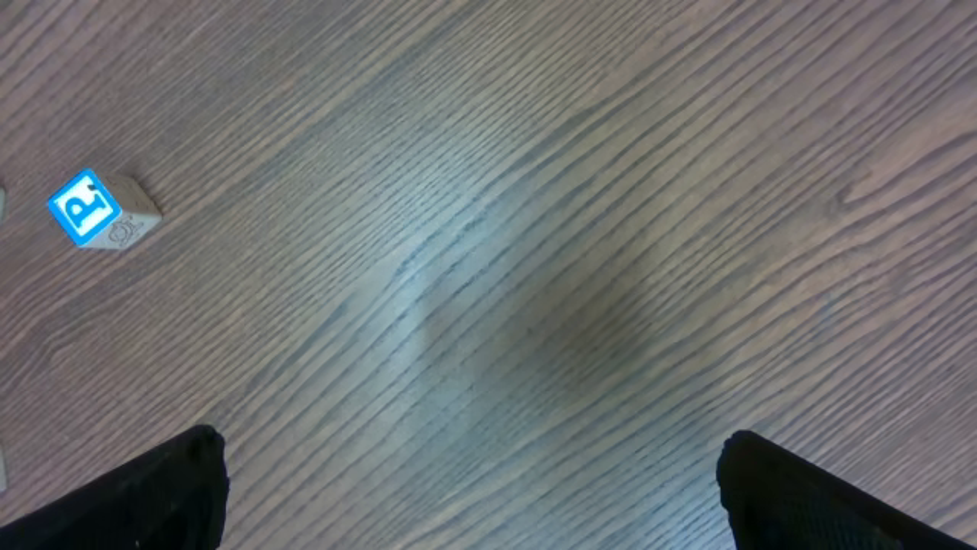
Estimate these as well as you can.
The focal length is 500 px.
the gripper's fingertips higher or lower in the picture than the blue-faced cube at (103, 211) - Lower.
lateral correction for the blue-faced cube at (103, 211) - Left.
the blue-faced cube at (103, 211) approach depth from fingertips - 16.6 centimetres.
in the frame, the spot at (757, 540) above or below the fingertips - Below.
